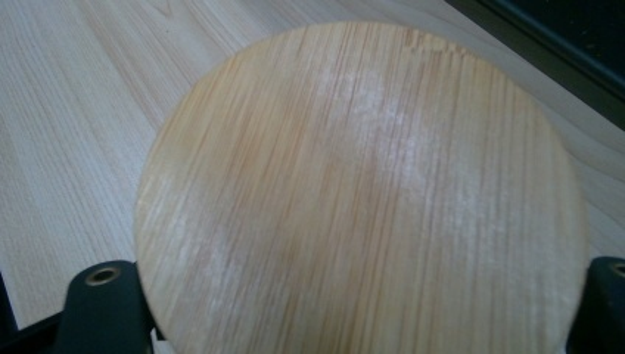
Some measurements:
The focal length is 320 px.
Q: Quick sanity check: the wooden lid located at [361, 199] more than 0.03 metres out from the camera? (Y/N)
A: Y
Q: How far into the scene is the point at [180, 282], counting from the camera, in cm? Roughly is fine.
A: The camera is 4 centimetres from the point at [180, 282].
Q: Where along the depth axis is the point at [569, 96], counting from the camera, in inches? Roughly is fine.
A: Around 6 inches.
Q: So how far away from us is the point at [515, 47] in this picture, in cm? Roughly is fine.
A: I'd say 16 centimetres.
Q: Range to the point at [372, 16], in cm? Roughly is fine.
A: I'd estimate 18 centimetres.
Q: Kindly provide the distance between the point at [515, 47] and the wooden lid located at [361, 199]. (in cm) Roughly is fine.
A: Roughly 17 centimetres.
